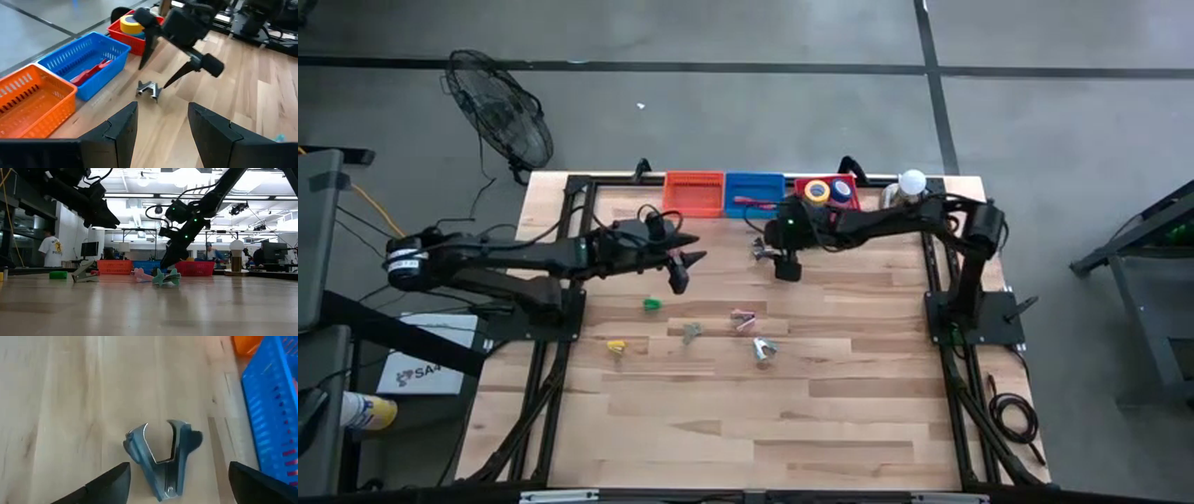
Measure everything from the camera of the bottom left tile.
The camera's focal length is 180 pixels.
<question>how far is the grey metal stapler remover seen at (x=174, y=474) in front of gripper along the direction its pointing
Report lengths in cm.</question>
<answer>1.4 cm or so.</answer>
<question>How far apart sideways are the gripper tips and the grey metal stapler remover seen at (x=174, y=474), and in what direction? Report lengths in cm.</question>
<answer>0.4 cm left, approximately.</answer>
<question>which direction should the robot hand go, and how much, to face the blue basket seen at (x=289, y=421) straight on
Report lengths in cm.</question>
<answer>Shift 7.5 cm right and 2.3 cm up.</answer>
<question>In the image, to point at the grey metal stapler remover seen at (x=174, y=474), up or down for the end effector?</question>
<answer>Direction: down.</answer>
<question>Along the approach vector, what's the offset from the TCP to the blue basket seen at (x=289, y=421)? Report lengths in cm.</question>
<answer>Approx. 2.6 cm.</answer>
